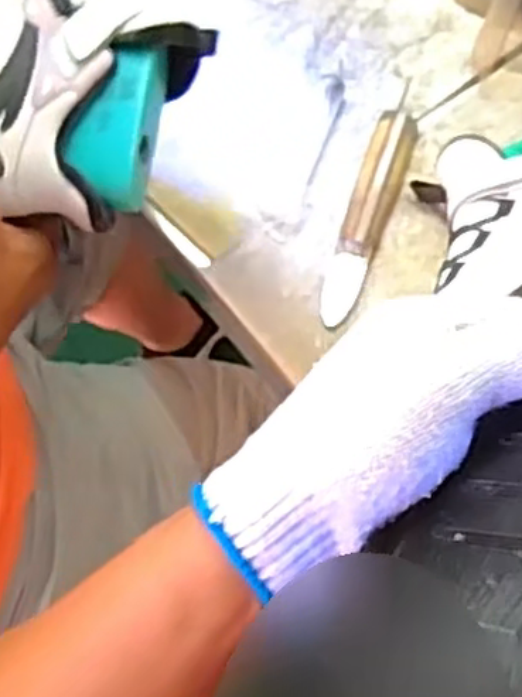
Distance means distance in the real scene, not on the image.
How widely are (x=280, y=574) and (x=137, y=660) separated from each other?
0.058m

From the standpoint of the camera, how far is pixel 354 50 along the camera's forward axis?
26.54 inches

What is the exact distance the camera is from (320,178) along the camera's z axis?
62.3 centimetres

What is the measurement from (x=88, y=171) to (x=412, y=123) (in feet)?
0.807

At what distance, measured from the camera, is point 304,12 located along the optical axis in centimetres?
70.1

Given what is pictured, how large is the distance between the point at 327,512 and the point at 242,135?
0.421 meters

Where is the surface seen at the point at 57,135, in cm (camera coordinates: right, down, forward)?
(-10.4, -11.0, 48.7)

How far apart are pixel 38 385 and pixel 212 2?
1.063 ft

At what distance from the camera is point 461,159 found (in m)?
0.566

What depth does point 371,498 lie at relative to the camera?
0.972ft

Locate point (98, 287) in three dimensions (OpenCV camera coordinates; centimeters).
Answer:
(-17.4, -6.5, 101.9)

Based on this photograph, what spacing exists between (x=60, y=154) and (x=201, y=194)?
0.161 metres

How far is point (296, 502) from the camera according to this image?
298mm

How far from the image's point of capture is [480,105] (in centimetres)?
64.2

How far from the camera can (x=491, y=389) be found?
0.297m

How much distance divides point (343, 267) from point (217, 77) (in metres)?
0.208

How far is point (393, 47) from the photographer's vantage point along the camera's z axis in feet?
2.206

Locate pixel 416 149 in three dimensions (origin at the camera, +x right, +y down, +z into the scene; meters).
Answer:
(0.107, -0.136, 0.628)
